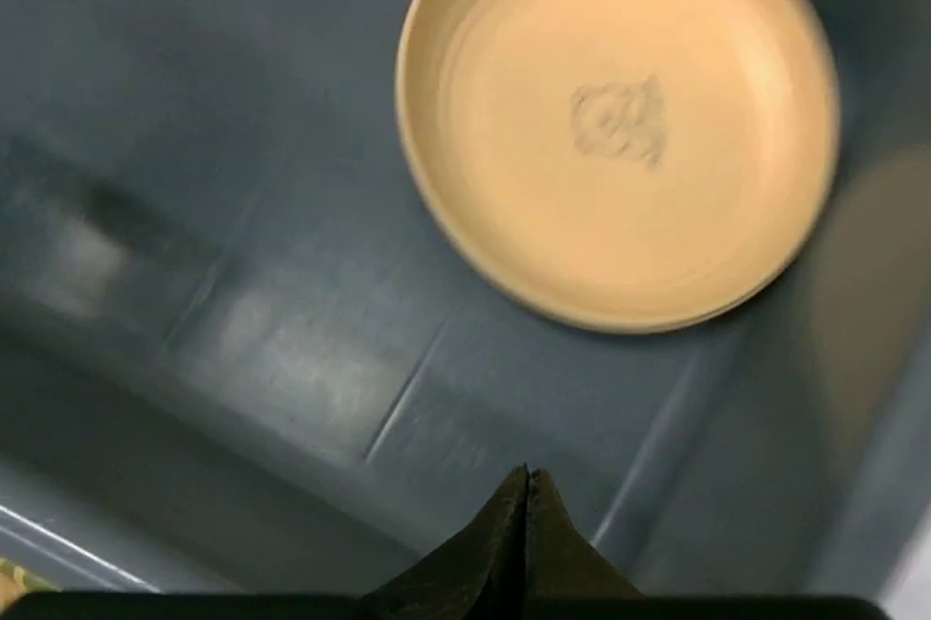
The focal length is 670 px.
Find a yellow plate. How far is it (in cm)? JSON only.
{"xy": [626, 157], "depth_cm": 31.9}
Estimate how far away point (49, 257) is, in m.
0.289
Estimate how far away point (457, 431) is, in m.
0.306
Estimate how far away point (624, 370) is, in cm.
31.9
